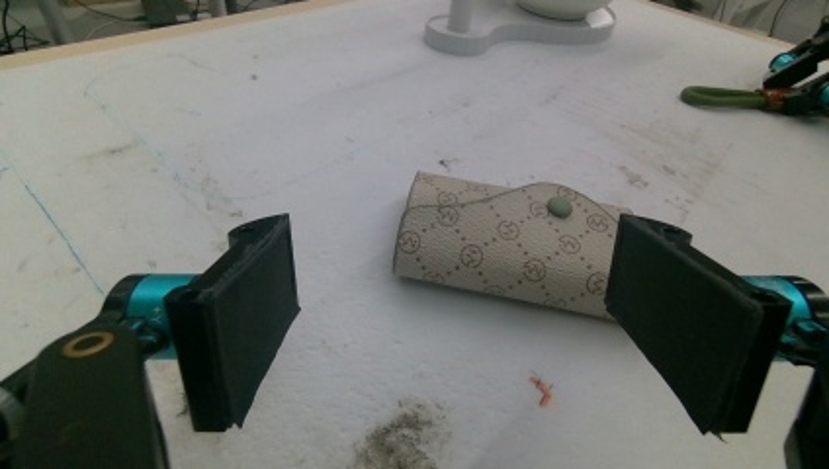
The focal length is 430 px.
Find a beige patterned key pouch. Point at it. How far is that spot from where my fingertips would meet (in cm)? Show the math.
Where the fingertips would meet: at (450, 262), depth ≈ 11.4 cm
Beige patterned key pouch: at (509, 247), depth ≈ 16.5 cm
Forward = object depth − fingertip depth = 16.5 − 11.4 = 5.1 cm
Right of the fingertips ≈ 2.7 cm
Down from the fingertips ≈ -0.3 cm
Distance = √(forward² + right² + down²) = √(5.1² + 2.7² + (-0.3)²) = 5.8 cm
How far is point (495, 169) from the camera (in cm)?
25.0
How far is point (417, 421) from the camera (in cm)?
14.1
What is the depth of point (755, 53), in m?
0.460
